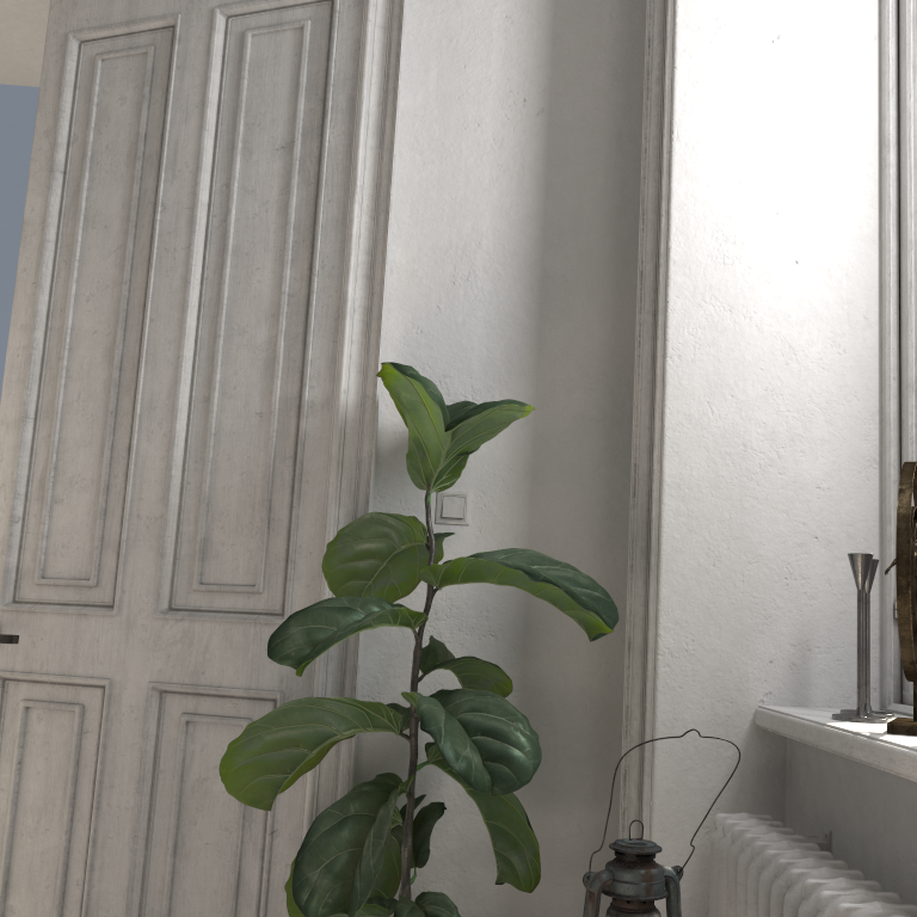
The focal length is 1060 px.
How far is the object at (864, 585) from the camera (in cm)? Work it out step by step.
Edge pixels: (871, 553), (855, 722)
Physical span ~ 29.6 cm
Apparent span = sqrt((871 - 855)**2 + (722 - 553)**2) = 170 px
Depth = focal length * physical span / apparent span = 1060 * 29.6 / 170 = 184.6 cm
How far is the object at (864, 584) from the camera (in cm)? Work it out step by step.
Edge pixels: (871, 554), (861, 722)
Physical span ~ 31.4 cm
Apparent span = sqrt((871 - 861)**2 + (722 - 554)**2) = 168 px
Depth = focal length * physical span / apparent span = 1060 * 31.4 / 168 = 198.1 cm
